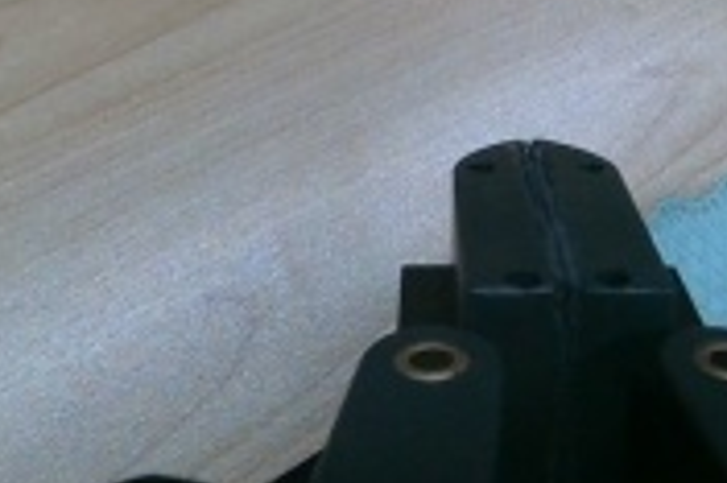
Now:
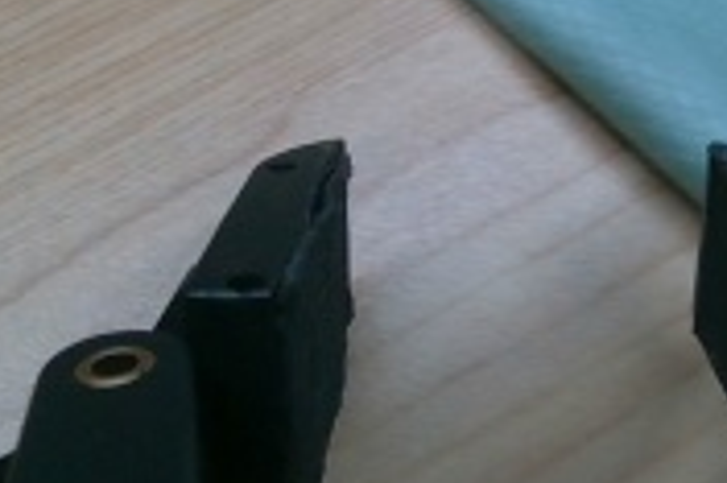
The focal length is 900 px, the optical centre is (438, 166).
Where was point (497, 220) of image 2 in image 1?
out of view
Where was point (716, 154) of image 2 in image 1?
on the gripper
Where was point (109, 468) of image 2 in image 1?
on the gripper
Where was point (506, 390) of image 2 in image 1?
out of view
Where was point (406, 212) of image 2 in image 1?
out of view
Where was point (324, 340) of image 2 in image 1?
on the gripper
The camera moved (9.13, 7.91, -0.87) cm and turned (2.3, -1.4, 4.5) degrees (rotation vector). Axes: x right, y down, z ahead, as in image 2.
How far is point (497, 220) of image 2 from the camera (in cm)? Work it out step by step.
Same point in image 1: out of view, so can't triangulate
Depth by eye ≈ 12.0 cm
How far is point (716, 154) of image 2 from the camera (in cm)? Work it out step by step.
Same point in image 1: it moves with the camera, so can't triangulate
Depth by eye ≈ 9.3 cm
